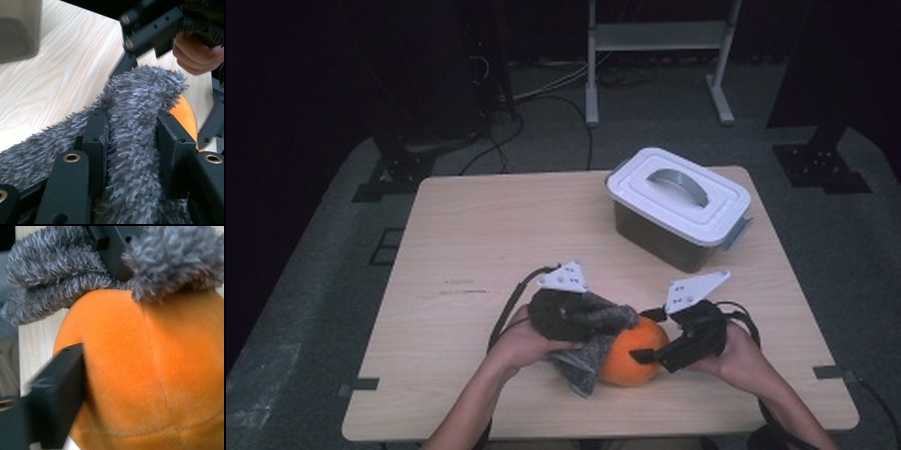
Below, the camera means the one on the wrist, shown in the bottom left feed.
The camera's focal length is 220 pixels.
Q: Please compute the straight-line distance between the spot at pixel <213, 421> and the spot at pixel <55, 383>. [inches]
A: 2.0
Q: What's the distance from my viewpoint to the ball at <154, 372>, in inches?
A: 2.8
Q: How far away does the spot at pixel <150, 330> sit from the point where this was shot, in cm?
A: 7.6
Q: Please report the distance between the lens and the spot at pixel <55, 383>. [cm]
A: 6.4
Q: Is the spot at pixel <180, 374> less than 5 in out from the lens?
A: yes
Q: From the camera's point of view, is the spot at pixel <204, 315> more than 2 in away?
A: yes
